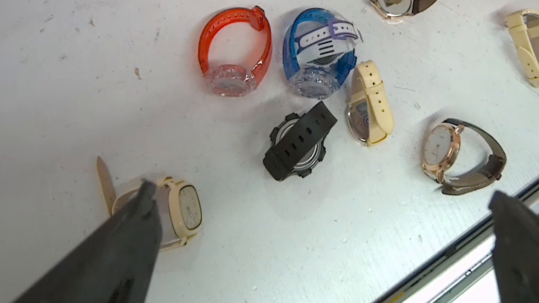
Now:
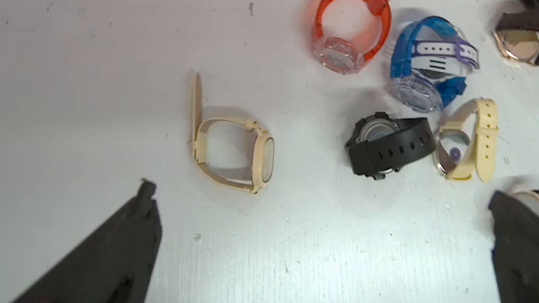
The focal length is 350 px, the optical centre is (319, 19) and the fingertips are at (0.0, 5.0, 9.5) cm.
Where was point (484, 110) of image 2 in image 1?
[365, 71]
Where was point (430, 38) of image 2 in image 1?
[307, 30]
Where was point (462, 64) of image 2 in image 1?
[344, 41]
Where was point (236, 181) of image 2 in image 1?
[168, 243]
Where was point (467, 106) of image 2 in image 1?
[356, 75]
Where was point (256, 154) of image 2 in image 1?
[173, 207]
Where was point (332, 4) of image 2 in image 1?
[216, 37]
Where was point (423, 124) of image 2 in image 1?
[317, 108]
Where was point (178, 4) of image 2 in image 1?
[60, 101]
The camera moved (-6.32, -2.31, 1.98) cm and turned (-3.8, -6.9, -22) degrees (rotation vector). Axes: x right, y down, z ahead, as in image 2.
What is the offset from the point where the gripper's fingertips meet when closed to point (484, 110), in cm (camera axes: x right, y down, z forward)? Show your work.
Same point in image 1: (365, 71)
Lens distortion: small
With the camera's turn undone = (365, 71) rotated by (3.8, 6.9, 22) degrees = (388, 70)
Parallax in x = 388 - 484 = -96 px
Pixels from centre = 388 - 319 = 69 px
Depth = (focal length * move right - pixels from centre * move ahead) / parallax = (350 * (-6.32) - 69 * 1.98) / (-96) = (-2212 - 136.62) / (-96) = -2348.62 / (-96) = 24.5 cm
Right of the camera ~ 11.5 cm
Down from the camera ~ 6.0 cm
From the fingertips = (right, down, depth) - fingertips = (11.5, 6.0, 24.5) - (0.0, 5.0, 9.5) = (11.5, 1.0, 15.0) cm
Between the fingers? no
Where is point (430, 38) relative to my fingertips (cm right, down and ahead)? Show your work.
Same point in image 1: (307, 30)
Lens distortion: small
With the camera's turn undone = (307, 30) rotated by (3.8, 6.9, 22) degrees = (349, 10)
Parallax in x = 349 - 430 = -81 px
Pixels from centre = 349 - 319 = 30 px
Depth = (focal length * move right - pixels from centre * move ahead) / parallax = (350 * (-6.32) - 30 * 1.98) / (-81) = (-2212 - 59.4) / (-81) = -2271.4 / (-81) = 28.0 cm
Right of the camera = (x - centre x) * depth / focal length = (430 - 319) * 28.0 / 350 = 8.9 cm
Down from the camera = (y - centre y) * depth / focal length = (38 - 19) * 28.0 / 350 = 1.5 cm
From the fingertips = (right, down, depth) - fingertips = (8.9, 1.5, 28.0) - (0.0, 5.0, 9.5) = (8.9, -3.5, 18.5) cm
Between the fingers? no
